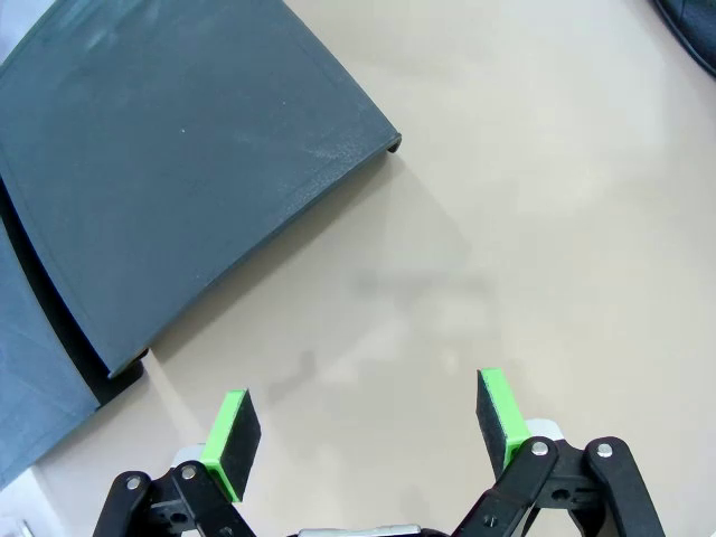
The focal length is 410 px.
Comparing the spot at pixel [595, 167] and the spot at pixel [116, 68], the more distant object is the spot at pixel [595, 167].
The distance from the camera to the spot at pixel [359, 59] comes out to 10.4 in.
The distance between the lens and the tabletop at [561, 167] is 9.3 in.
